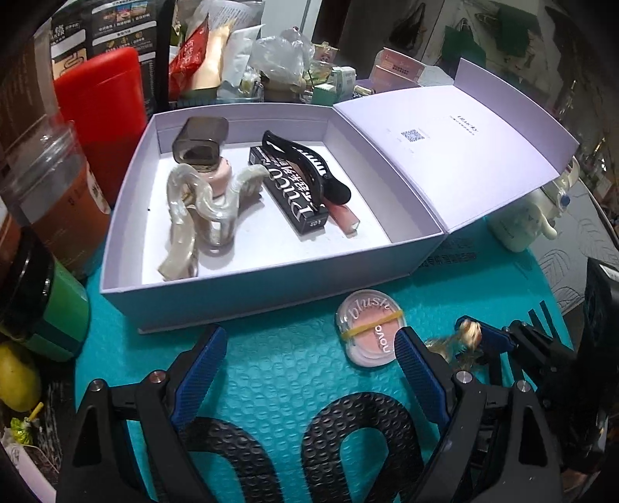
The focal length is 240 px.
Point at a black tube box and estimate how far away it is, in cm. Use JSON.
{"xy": [286, 197], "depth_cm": 19.7}
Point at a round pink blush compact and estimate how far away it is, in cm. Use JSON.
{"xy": [370, 329], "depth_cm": 15.1}
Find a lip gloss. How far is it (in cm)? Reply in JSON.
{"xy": [344, 215], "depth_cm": 20.6}
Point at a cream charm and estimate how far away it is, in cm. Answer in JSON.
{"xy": [470, 333], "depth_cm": 13.8}
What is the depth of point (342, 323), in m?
0.152
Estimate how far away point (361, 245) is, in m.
0.205
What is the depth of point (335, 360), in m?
0.146
